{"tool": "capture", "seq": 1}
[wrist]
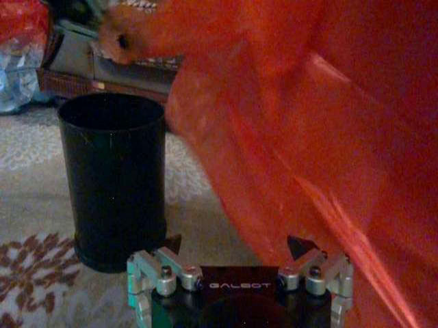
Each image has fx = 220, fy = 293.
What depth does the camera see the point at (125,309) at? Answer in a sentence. The range from the camera to the point at (125,309) is 448 mm.
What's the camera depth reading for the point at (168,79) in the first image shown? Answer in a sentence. The point at (168,79) in the first image shown lies at roughly 976 mm from the camera.
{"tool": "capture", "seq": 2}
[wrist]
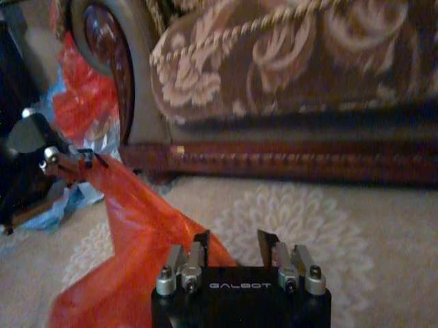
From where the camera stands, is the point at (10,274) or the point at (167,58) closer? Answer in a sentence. Between the point at (167,58) and the point at (10,274), the nearer to the camera turns out to be the point at (167,58).
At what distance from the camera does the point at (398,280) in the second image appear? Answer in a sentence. The point at (398,280) in the second image lies at roughly 490 mm from the camera.
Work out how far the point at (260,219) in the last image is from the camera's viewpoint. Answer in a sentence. The camera depth at the point at (260,219) in the last image is 696 mm.
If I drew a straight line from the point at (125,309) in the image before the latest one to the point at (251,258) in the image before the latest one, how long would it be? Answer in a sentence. A straight line from the point at (125,309) in the image before the latest one to the point at (251,258) in the image before the latest one would be 311 mm long.
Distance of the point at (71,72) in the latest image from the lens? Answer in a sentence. The estimated depth of the point at (71,72) in the latest image from the camera is 1168 mm.
